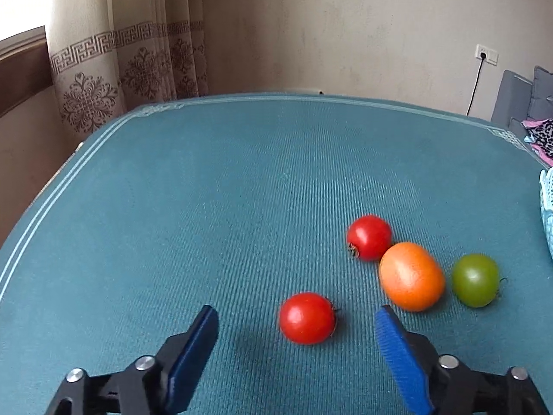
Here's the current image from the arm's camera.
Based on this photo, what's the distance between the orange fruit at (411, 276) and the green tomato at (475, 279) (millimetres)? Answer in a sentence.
The green tomato at (475, 279) lies at a distance from the orange fruit at (411, 276) of about 46 millimetres.

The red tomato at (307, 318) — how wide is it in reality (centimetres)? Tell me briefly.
For the red tomato at (307, 318), the width is 2.8 centimetres.

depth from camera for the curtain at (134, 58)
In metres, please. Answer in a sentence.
The distance between the lens and the curtain at (134, 58) is 0.449 metres.

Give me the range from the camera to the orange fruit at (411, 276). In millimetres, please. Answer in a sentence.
In camera coordinates, the orange fruit at (411, 276) has a depth of 130 millimetres.

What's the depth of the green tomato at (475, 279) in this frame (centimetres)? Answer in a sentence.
The green tomato at (475, 279) has a depth from the camera of 13.0 centimetres.

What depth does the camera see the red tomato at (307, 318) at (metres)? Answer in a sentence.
The distance from the camera to the red tomato at (307, 318) is 0.120 metres.

